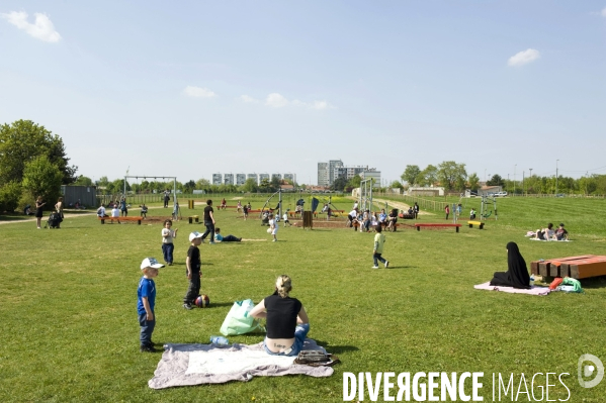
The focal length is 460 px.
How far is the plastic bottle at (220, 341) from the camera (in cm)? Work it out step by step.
Opposite edges: (210, 340), (228, 340)
Physical size ≈ 31.1 cm
Size in pixels = 228 - 210 = 18 px
Distance from the camera = focal length * physical size / size in pixels = 460 * 31.1 / 18 = 794.8 cm
